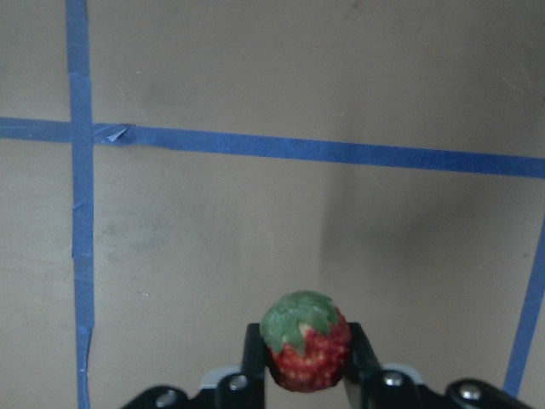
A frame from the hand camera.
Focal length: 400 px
### Not the length, the width: how wide is the red strawberry?
1) 2.8 centimetres
2) 1.7 centimetres
1) 2.8 centimetres

### What's the distance from my viewpoint to the red strawberry?
1) 12.7 centimetres
2) 3.0 centimetres
3) 6.1 centimetres
4) 1.5 centimetres
1) 12.7 centimetres

